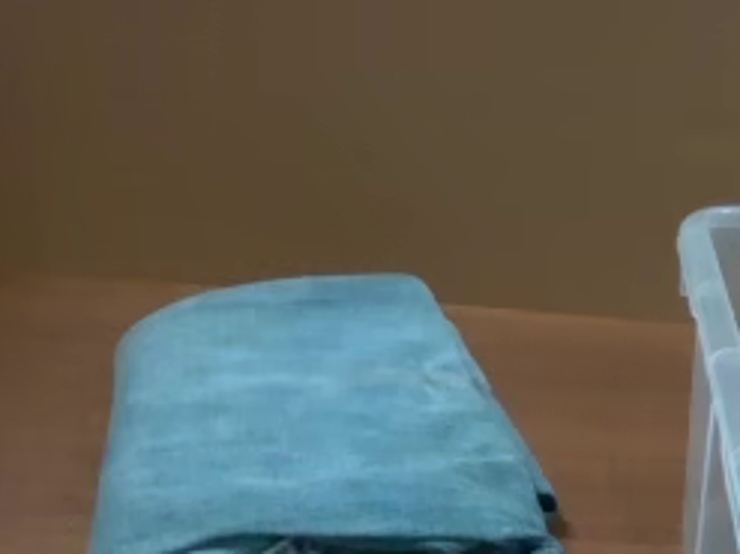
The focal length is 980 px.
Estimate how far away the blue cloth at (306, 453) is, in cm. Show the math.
Actual size ≈ 16.3 cm
Edges: (103, 476), (513, 430)
Size in the image = √((513 - 103)² + (476 - 430)²) = 413 px
Depth = focal length · actual size / size in the image = 980 · 16.3 / 413 = 38.7 cm
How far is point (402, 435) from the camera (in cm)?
39.5
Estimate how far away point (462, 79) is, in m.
0.555
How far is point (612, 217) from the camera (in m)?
0.585
